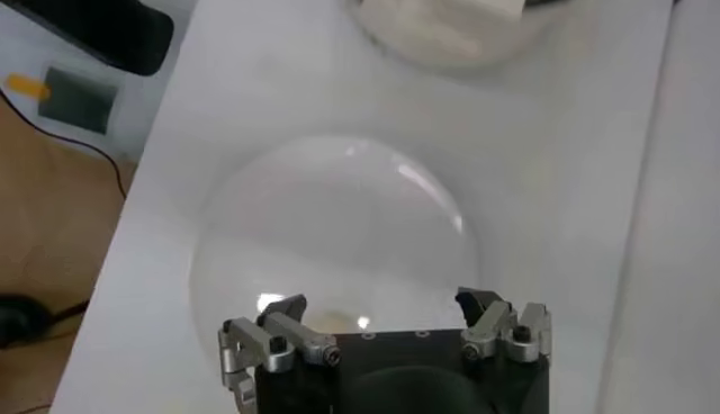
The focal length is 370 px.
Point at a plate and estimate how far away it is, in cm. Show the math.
Pixel: (333, 222)
Opposite edges: (195, 255), (465, 221)
Apparent size = √((465 - 195)² + (255 - 221)²) = 272 px
Physical size ≈ 30.9 cm
Depth = focal length × physical size / apparent size = 370 × 30.9 / 272 = 42.0 cm
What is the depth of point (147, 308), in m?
0.40
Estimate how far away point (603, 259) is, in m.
0.47
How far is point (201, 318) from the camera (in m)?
0.40
